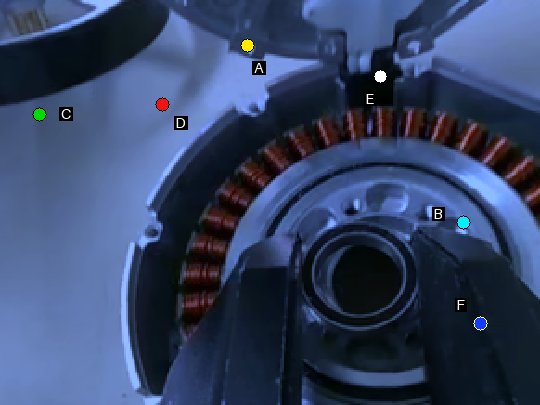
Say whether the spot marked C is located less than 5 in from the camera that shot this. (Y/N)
N
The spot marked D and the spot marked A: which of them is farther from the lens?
The spot marked D
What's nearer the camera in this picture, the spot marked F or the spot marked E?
The spot marked F
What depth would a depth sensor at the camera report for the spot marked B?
Approx. 4.4 in
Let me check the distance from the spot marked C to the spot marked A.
Approx. 3.2 in
